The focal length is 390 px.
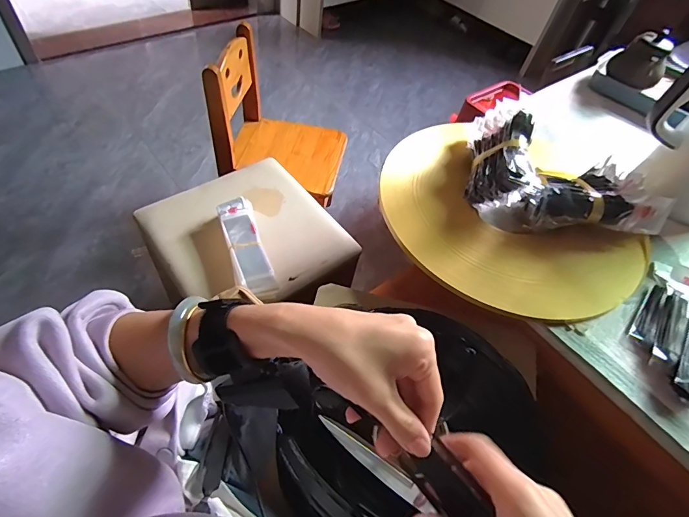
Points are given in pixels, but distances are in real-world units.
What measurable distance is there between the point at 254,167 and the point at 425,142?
383 millimetres

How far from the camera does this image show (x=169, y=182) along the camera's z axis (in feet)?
4.393

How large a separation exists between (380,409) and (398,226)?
338 mm

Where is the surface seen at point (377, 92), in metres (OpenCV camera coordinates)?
(0.148, -0.768, 1.809)

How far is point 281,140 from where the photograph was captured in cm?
107.0

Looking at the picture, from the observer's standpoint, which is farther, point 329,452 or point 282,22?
point 282,22

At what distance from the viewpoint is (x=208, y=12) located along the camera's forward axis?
2040 mm

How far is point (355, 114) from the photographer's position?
1.695m

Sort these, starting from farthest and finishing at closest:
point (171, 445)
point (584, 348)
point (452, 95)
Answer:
point (452, 95), point (584, 348), point (171, 445)

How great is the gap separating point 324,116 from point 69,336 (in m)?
1.560

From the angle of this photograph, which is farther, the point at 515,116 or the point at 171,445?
the point at 515,116

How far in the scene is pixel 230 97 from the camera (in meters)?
0.904

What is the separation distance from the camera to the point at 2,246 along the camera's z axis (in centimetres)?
99.9

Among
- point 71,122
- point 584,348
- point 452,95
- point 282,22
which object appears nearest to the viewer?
point 584,348

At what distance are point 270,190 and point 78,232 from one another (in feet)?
2.104

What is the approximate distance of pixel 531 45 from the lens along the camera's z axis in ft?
6.415

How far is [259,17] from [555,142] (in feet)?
6.822

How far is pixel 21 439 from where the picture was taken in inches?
7.58

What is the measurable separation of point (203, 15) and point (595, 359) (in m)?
2.403

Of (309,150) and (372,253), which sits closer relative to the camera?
(309,150)

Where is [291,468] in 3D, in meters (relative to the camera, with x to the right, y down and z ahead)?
(-0.057, 0.221, 0.407)

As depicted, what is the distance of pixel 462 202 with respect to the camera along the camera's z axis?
58.5 cm

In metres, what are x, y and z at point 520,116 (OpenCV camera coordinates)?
(0.249, -0.203, 0.571)
